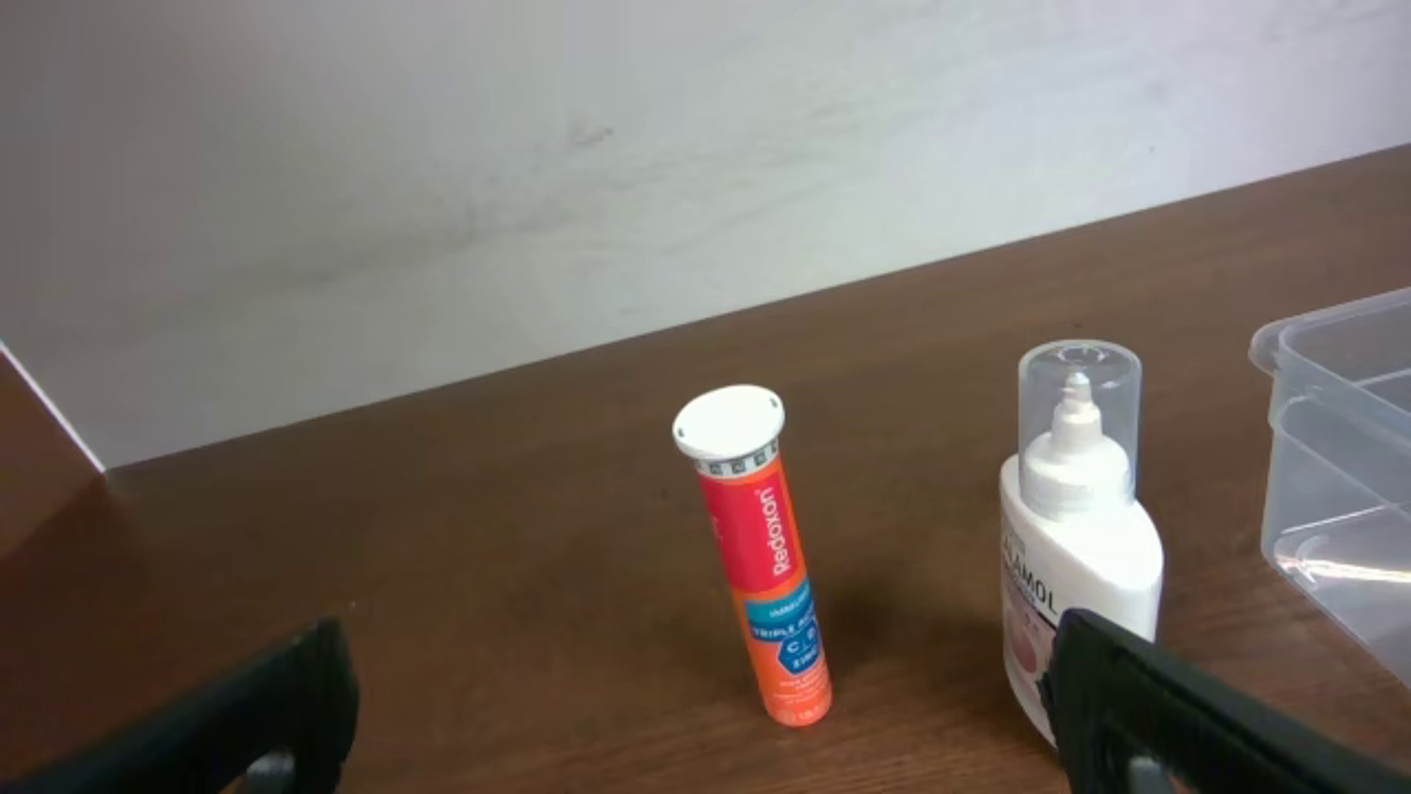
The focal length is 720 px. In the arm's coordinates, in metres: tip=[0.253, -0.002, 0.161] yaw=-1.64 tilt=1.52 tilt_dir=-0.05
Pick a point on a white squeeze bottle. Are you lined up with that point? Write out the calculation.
White squeeze bottle: at (1081, 543)
Going straight down, the gripper lands: below the picture
Error right in the picture ~ 0.089 m
Error up in the picture ~ 0.088 m
Picture right, in the arm's axes = (cos(yaw), sin(yaw)) = (cos(-1.64), sin(-1.64)) = (-0.069, -0.998)
Picture up, in the arm's axes = (-sin(yaw), cos(yaw)) = (0.998, -0.069)
Move = error right * picture right + error up * picture up = 0.089 * (-0.069, -0.998) + 0.088 * (0.998, -0.069) = (0.082, -0.095) m
New position = tip + move = (0.253, -0.002) + (0.082, -0.095) = (0.335, -0.097) m
Length of the move = sqrt(0.082**2 + (-0.095)**2) = 0.125 m
Lined up (within 0.02 m)? 0.125 >= 0.02, so no
